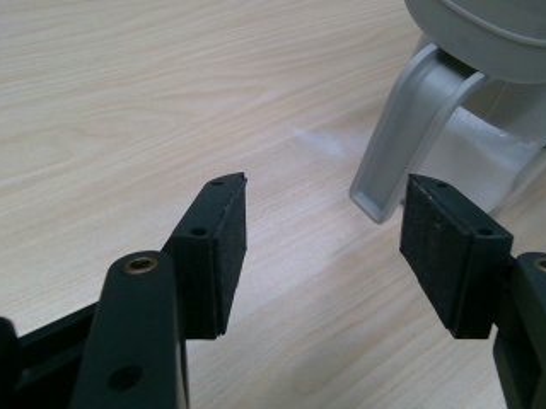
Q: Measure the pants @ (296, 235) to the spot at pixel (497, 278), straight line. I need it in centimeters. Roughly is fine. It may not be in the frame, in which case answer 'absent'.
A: absent
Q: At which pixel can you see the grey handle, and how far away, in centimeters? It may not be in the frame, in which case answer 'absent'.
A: (405, 138), 13cm
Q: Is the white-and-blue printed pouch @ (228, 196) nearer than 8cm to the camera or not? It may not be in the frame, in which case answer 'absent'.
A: absent
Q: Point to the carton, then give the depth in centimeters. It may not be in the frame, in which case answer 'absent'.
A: absent
